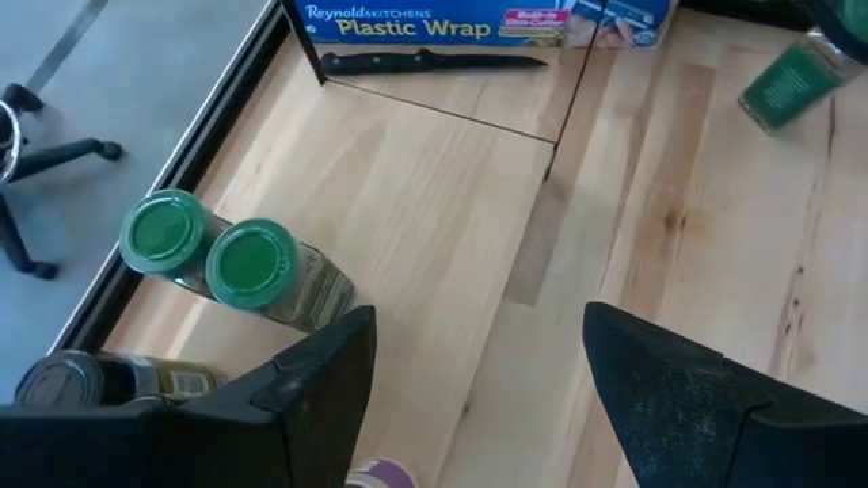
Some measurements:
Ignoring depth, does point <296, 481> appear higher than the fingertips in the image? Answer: no
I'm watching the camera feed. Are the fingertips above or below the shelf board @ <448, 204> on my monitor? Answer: below
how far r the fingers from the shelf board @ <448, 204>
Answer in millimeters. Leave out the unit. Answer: 221
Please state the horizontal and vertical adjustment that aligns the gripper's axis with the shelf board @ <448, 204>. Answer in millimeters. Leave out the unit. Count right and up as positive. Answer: [-2, -25]
